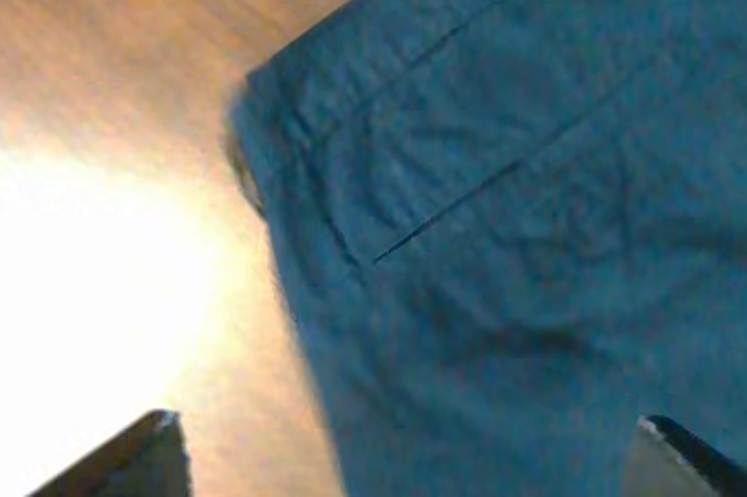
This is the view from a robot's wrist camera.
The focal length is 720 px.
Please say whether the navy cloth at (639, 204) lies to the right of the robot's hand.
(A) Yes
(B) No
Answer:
A
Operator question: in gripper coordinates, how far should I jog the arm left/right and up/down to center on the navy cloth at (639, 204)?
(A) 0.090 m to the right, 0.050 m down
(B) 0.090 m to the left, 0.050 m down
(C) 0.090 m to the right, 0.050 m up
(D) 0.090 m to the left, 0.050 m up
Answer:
A
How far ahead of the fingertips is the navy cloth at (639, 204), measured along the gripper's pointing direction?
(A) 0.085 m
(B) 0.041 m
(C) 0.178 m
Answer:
C
